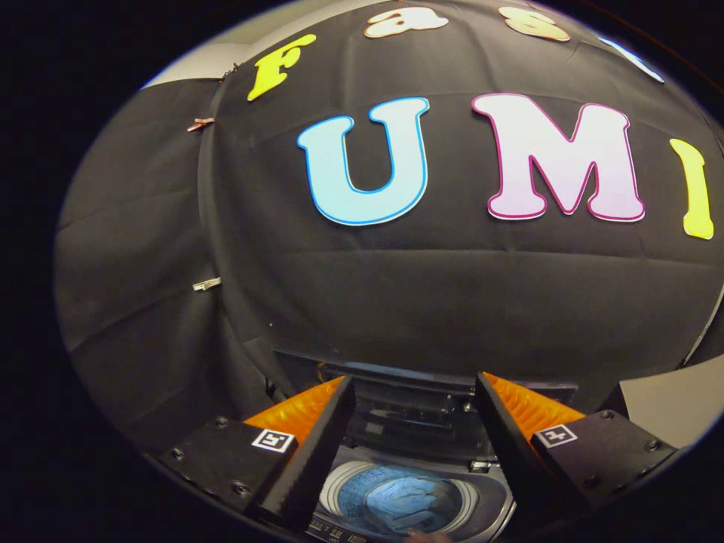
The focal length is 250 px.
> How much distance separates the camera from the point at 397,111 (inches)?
16.1 in.
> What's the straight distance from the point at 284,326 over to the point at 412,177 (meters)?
0.613 m.
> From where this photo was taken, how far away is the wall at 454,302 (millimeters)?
480 mm.
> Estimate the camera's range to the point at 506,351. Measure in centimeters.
45.1 cm.
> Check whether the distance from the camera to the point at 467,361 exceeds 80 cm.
No.
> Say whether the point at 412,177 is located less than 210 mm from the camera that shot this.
No.
